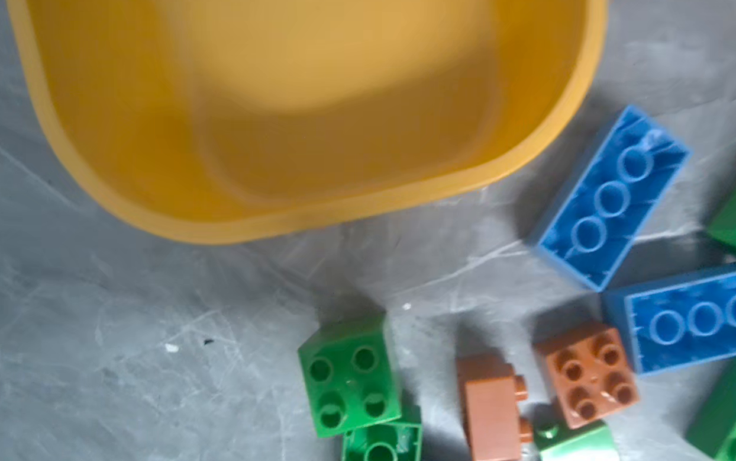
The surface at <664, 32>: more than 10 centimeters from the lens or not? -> yes
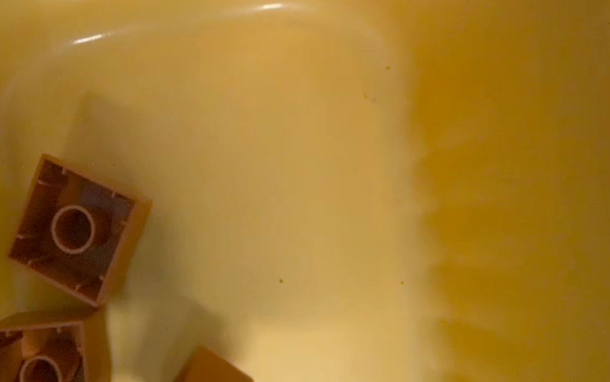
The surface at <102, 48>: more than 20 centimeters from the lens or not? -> no
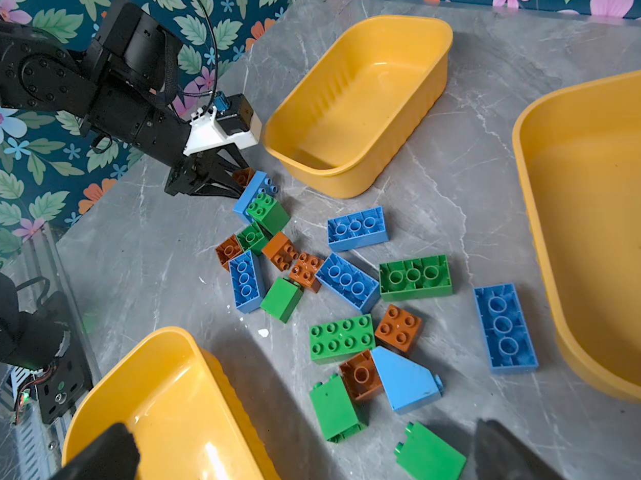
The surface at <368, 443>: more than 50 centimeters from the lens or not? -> no
